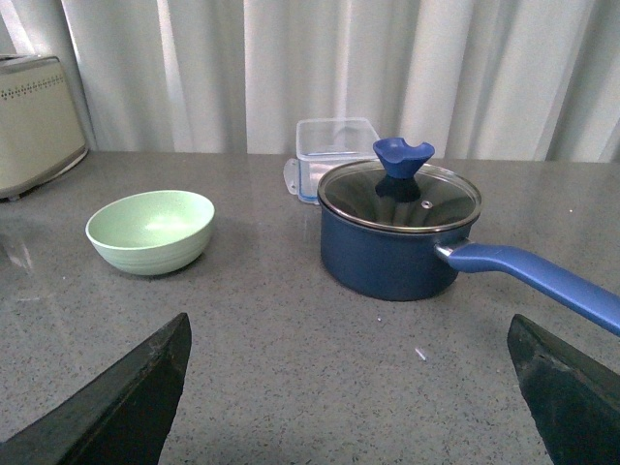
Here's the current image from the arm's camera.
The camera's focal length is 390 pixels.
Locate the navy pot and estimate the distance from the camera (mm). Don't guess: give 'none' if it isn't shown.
(387, 252), 360 millimetres

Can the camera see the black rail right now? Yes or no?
No

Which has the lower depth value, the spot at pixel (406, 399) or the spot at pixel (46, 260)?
spot at pixel (406, 399)

